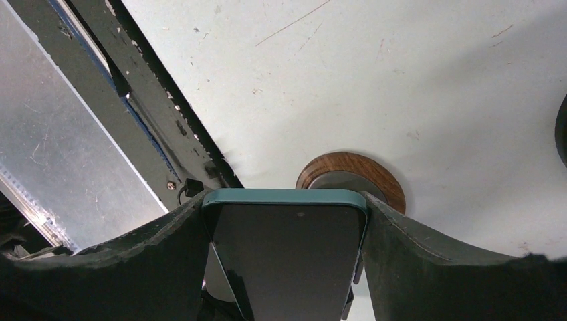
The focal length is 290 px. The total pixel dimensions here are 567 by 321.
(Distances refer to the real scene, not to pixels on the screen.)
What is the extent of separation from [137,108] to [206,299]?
20.3cm

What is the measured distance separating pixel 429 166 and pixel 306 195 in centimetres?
13.1

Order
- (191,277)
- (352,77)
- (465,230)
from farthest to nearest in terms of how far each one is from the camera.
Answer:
(465,230) > (352,77) > (191,277)

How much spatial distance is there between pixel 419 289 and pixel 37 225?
77.1 cm

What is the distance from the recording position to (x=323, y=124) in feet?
0.741

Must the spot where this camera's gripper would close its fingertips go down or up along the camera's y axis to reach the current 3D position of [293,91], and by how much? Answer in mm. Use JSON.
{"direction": "up", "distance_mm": 71}

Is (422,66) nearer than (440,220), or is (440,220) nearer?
(422,66)

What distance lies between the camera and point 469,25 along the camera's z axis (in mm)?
160

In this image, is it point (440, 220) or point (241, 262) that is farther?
point (440, 220)

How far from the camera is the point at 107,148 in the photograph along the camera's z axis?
0.353m

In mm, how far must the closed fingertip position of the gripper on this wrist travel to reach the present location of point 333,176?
90

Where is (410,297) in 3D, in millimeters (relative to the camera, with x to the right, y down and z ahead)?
(36, 39, 81)

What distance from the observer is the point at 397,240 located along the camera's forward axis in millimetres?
90

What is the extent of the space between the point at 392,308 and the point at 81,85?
363 mm

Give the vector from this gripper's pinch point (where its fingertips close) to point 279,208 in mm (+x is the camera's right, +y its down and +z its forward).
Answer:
(-2, 2, -30)

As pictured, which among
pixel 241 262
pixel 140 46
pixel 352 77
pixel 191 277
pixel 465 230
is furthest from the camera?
pixel 140 46

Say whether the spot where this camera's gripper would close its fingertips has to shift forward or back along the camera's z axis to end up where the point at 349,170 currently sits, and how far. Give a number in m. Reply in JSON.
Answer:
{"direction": "forward", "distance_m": 0.076}

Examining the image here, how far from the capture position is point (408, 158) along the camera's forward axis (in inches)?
8.34

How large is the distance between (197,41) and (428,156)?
20.0 cm

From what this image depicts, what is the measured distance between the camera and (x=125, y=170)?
36.1cm

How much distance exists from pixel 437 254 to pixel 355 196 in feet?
0.173

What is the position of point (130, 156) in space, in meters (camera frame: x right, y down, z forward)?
(-0.185, -0.005, 0.340)

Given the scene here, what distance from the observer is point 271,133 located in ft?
0.821

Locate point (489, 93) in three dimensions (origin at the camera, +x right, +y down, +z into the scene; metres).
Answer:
(0.123, -0.041, 0.172)

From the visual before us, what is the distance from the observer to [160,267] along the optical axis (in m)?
0.085

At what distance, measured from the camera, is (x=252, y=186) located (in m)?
0.292

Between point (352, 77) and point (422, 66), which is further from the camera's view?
point (352, 77)
